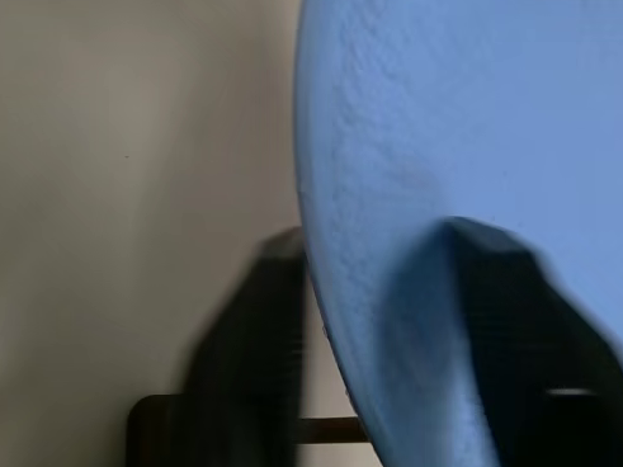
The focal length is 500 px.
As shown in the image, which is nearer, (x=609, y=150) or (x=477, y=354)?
(x=477, y=354)

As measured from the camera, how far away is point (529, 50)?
115 millimetres

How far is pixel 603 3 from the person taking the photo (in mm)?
124

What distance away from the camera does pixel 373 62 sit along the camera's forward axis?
0.312 ft

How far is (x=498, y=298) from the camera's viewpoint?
0.243 feet

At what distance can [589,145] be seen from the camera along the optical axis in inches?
4.72

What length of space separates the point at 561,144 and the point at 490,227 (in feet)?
0.138

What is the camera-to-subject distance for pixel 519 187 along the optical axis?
11.2 cm

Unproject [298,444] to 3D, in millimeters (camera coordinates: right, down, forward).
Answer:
(-2, 30, 72)

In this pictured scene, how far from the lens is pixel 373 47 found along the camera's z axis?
95 millimetres

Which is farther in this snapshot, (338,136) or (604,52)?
(604,52)

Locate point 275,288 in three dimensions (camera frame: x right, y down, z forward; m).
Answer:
(-0.005, 0.008, 0.072)

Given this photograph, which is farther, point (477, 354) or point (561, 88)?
point (561, 88)

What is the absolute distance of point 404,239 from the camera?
0.096 m

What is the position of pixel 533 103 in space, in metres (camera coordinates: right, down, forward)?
(0.052, -0.031, 0.115)

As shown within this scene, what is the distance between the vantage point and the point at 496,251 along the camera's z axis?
0.081 metres

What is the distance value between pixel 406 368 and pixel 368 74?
2.18 inches

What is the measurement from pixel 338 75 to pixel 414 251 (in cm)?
3.6

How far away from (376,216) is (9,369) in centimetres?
13.3

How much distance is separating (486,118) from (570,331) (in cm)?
5.7

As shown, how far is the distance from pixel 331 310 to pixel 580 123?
0.083 m
